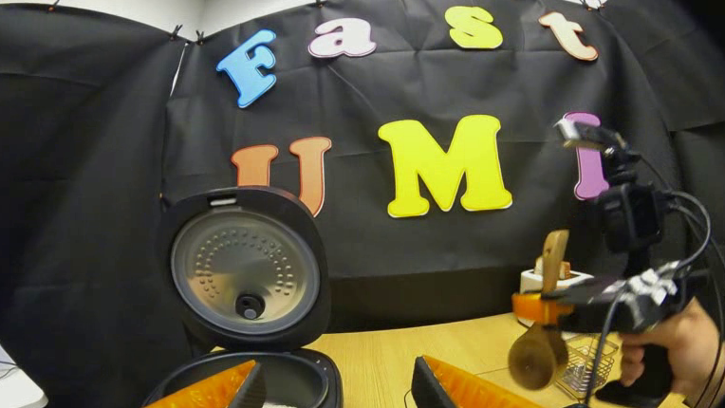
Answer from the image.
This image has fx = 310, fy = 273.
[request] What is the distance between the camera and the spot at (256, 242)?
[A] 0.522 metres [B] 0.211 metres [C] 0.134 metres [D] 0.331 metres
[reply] [D]
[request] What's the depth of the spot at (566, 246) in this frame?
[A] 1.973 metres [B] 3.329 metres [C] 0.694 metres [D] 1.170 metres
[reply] [C]
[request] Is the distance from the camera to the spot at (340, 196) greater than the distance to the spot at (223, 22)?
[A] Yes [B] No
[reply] [B]
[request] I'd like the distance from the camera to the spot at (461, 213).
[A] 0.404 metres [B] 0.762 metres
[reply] [B]
